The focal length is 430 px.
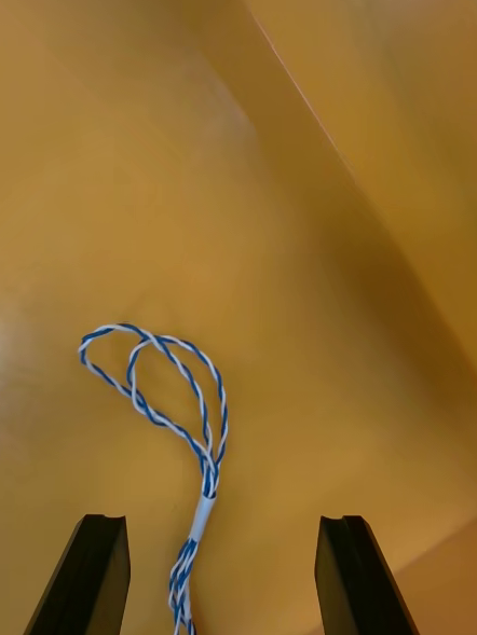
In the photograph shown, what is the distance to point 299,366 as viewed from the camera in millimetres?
144

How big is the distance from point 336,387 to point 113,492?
8.5cm

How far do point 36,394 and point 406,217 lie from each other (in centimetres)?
13.0

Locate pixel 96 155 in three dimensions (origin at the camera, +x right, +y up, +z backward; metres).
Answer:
(-0.040, 0.046, -0.120)

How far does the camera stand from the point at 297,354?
143mm

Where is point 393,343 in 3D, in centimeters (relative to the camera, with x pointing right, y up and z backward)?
(5.3, -0.9, -14.7)

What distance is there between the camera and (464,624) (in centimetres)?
14.7

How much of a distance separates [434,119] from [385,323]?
0.065m

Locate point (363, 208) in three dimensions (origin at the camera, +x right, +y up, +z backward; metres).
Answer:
(0.039, 0.034, -0.135)

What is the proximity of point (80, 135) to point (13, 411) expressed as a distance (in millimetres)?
88

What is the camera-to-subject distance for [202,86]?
120 mm

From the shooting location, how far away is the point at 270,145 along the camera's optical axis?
126 mm

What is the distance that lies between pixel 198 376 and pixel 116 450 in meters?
0.038

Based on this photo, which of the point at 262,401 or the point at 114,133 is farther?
the point at 262,401

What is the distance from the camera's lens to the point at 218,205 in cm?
12.8

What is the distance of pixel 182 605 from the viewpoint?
0.157 m

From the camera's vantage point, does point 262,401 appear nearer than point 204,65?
No

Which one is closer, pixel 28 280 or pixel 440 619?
pixel 28 280

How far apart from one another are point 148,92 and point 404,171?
79 millimetres

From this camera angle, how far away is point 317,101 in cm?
12.5

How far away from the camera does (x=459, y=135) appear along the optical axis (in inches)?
5.25
